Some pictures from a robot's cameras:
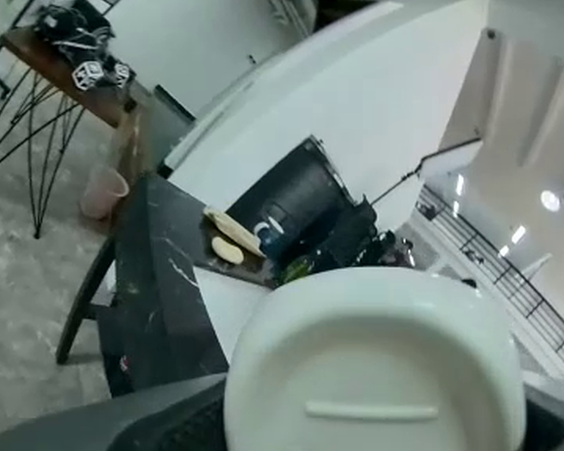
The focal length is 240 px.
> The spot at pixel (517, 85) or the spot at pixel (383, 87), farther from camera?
The spot at pixel (517, 85) is further.
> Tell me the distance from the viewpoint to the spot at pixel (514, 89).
I'd estimate 3.46 m.
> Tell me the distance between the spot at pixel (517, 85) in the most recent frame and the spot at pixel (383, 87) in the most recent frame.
Approximately 5.65 m.
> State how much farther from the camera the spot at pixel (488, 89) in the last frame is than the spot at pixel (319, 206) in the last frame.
Depth difference is 2.40 m.
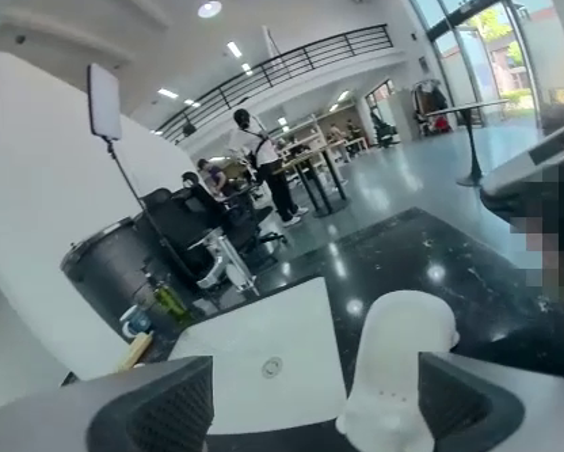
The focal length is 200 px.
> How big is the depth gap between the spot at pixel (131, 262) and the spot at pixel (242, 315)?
My estimate is 0.86 m.
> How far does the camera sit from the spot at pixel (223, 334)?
It's 0.44 m away.
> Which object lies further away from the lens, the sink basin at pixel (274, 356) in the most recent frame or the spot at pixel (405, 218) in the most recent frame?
It would be the spot at pixel (405, 218) in the most recent frame.
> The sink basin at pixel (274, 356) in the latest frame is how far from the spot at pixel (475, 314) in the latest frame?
About 0.31 m.
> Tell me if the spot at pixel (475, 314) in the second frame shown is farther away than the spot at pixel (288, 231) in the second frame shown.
No.
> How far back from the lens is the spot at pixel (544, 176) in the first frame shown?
I'd estimate 3.79 m.
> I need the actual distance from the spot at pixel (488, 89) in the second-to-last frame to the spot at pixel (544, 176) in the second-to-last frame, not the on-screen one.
Best guess: 2.90 m.
